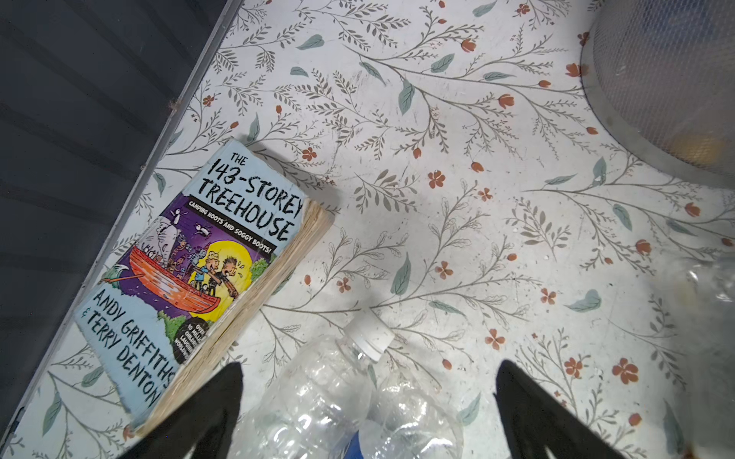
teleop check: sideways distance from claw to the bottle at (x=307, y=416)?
About 3 centimeters left.
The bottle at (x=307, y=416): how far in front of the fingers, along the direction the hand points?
Roughly 3 centimeters ahead of the tips.
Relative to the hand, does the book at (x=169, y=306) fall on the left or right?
The book at (x=169, y=306)? left.
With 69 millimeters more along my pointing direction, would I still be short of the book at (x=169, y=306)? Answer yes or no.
yes
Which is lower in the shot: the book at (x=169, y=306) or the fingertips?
In the shot, the fingertips appear lower than the book at (x=169, y=306).
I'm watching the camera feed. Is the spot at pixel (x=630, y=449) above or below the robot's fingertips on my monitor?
In the photo, the spot at pixel (x=630, y=449) is below the robot's fingertips.
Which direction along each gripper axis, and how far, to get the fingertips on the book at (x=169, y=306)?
You'd move 16 centimeters left, 6 centimeters down and 10 centimeters forward.
